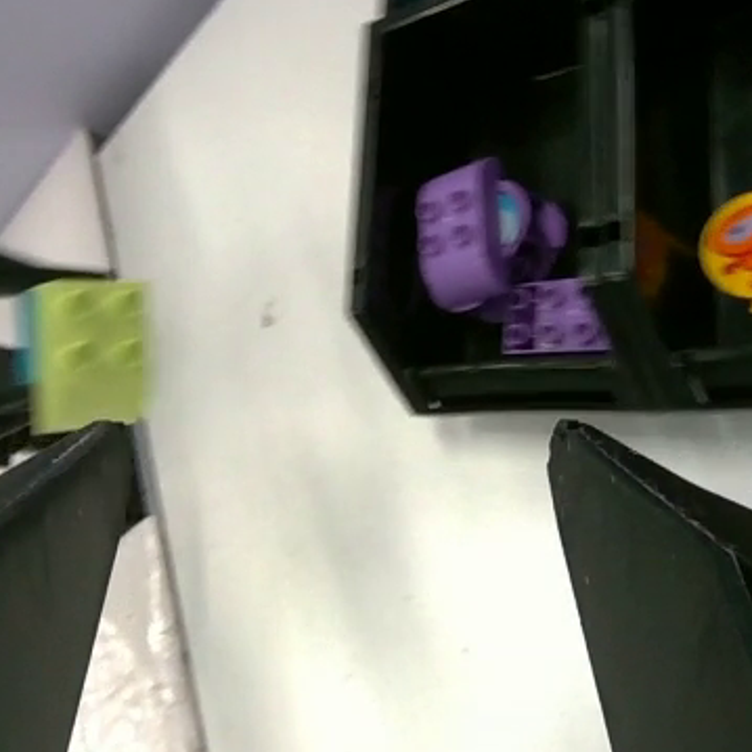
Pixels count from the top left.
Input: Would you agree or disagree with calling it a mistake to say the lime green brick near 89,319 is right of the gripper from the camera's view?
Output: agree
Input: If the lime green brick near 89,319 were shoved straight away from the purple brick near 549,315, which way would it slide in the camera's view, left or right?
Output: left
